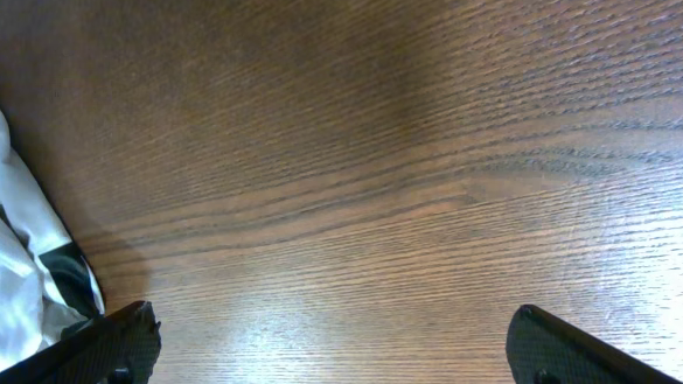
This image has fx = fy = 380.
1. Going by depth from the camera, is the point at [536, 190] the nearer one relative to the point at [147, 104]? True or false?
true
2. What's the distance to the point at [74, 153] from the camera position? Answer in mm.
221 millimeters
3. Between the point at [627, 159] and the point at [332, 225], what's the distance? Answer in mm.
114 millimeters
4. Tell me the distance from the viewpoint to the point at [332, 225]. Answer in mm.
175 millimeters
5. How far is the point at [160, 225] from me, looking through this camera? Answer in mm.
215 millimeters
